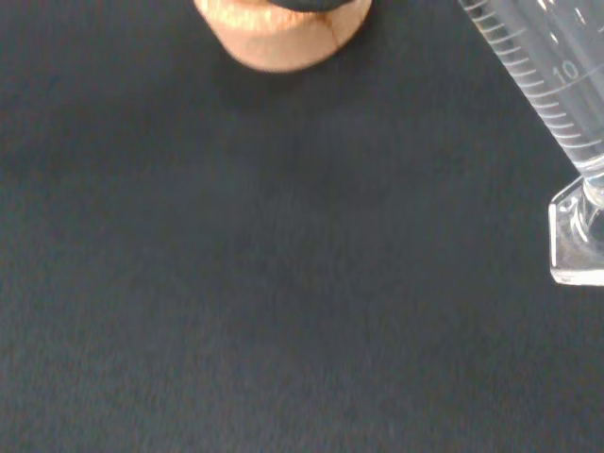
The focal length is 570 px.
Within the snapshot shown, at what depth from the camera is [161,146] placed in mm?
272

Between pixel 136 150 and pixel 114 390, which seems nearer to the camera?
pixel 114 390

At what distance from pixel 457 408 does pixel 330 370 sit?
4.8 centimetres

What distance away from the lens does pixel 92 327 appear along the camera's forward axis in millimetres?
254

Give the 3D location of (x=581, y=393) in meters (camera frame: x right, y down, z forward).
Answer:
(0.094, 0.056, 0.197)

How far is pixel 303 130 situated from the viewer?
0.837 feet

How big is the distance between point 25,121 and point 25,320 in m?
0.104

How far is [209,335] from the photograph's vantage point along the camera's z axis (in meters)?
0.238

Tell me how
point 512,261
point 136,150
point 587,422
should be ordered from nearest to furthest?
point 587,422 < point 512,261 < point 136,150

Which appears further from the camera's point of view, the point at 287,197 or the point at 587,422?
the point at 287,197

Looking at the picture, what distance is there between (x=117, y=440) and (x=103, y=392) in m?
0.021

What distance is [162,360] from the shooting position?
0.788ft

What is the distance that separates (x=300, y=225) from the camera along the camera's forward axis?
0.242 m

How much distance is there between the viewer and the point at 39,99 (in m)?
0.300

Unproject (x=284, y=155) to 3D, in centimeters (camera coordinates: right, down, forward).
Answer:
(-0.9, -3.2, 25.4)

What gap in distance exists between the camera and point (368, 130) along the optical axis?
247mm

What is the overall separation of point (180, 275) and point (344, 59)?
12.0 cm

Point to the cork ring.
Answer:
(284, 43)
